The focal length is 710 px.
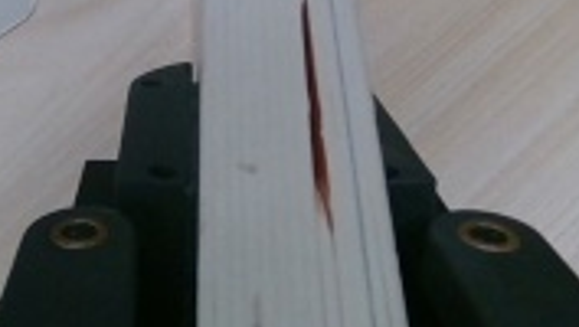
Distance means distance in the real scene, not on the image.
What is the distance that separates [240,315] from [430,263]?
21 mm

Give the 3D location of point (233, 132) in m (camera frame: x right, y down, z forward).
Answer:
(-0.006, -0.004, 0.080)

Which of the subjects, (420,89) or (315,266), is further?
(420,89)

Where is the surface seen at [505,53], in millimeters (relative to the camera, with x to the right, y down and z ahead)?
(77, -40, 268)

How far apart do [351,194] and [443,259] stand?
11mm

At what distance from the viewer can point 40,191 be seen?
0.235 meters

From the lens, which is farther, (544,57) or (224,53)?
(544,57)

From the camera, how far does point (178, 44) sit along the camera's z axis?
0.255m

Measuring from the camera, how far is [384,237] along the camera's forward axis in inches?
3.04

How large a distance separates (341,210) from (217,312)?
1.7 centimetres

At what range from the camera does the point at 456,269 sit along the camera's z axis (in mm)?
74

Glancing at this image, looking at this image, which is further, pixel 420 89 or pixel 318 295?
pixel 420 89

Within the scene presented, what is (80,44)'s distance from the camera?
0.251 metres

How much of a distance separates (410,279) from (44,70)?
0.197 metres

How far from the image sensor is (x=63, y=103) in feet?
0.802

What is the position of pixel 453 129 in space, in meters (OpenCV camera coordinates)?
(0.056, -0.013, 0.258)

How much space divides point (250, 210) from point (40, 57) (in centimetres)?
19.8

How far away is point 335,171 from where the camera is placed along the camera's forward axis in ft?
0.261

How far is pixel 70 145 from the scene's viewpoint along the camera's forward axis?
0.241 meters

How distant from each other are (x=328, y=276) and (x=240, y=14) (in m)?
0.034

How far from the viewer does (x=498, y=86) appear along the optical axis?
0.866 ft
